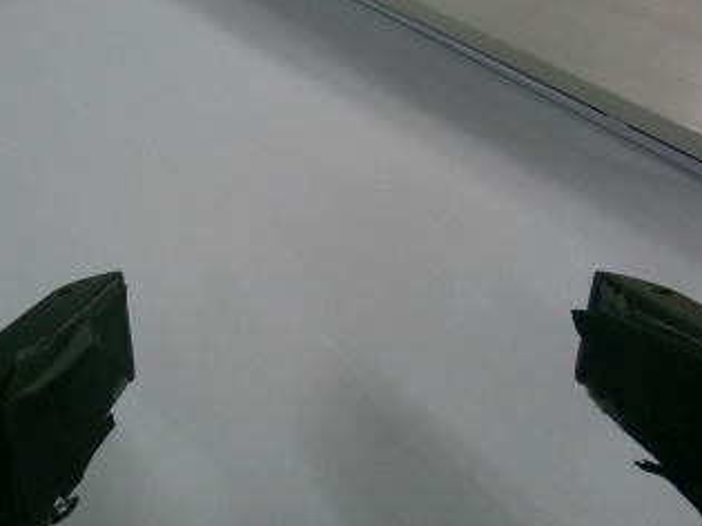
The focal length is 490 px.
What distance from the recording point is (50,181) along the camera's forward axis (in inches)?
7.43

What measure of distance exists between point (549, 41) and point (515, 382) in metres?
0.164

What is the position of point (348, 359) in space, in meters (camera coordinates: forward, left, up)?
(0.155, 0.001, -0.031)

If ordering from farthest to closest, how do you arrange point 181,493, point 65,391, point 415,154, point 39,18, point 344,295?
point 39,18
point 415,154
point 344,295
point 181,493
point 65,391

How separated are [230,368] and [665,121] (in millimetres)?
194

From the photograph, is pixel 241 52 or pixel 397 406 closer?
pixel 397 406

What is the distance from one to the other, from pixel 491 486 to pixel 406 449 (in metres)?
0.025

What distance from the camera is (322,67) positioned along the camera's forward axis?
0.239 meters

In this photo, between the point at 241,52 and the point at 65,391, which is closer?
the point at 65,391

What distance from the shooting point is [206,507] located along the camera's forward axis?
0.129 meters

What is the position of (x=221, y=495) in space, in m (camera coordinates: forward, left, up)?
(0.130, 0.036, -0.064)

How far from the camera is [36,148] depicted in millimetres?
199

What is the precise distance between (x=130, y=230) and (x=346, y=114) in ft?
0.352

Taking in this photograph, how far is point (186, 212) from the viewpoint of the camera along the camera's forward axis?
0.605 ft

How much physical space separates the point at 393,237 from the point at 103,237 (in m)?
0.109

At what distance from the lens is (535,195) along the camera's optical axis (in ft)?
0.650

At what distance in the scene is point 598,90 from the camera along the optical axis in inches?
8.41

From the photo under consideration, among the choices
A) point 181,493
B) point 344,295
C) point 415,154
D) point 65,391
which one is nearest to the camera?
point 65,391

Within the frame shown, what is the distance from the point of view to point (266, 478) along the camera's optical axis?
13.4 cm

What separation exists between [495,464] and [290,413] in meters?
0.060

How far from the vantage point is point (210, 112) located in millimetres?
217

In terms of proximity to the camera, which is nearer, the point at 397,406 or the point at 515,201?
the point at 397,406

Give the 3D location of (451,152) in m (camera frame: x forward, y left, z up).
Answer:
(0.209, -0.042, 0.047)
